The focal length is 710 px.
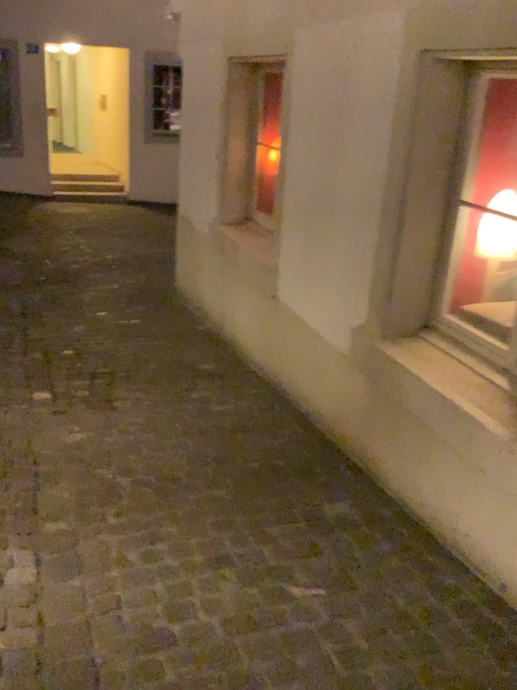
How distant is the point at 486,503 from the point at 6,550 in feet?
5.01

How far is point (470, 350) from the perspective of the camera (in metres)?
2.57

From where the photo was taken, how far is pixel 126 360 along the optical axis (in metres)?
4.33

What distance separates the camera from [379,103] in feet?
8.85

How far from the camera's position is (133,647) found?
6.10 feet

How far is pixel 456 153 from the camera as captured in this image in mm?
2592

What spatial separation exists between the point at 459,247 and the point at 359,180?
1.60 feet

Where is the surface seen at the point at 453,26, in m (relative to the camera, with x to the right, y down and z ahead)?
(0.61, -1.00, 2.26)

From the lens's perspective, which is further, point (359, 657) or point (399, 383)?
point (399, 383)

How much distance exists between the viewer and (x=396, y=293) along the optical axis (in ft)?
8.99

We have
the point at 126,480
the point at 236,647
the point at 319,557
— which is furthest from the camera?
the point at 126,480

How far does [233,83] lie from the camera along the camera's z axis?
4663 millimetres

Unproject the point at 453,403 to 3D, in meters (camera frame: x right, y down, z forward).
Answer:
(0.62, 0.19, 2.27)

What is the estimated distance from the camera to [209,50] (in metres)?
4.73

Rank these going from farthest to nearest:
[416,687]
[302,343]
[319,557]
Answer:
[302,343] > [319,557] > [416,687]

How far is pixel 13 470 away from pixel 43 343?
1.88m

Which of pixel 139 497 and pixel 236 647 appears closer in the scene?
pixel 236 647

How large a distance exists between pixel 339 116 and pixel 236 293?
1678 mm

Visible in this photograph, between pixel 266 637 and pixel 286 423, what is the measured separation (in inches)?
61.3

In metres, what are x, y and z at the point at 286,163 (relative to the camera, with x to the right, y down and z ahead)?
(0.14, -0.93, 3.66)

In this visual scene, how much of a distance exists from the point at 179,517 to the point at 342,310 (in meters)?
1.16

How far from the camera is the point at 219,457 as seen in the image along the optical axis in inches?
119

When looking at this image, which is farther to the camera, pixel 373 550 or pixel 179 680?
pixel 373 550
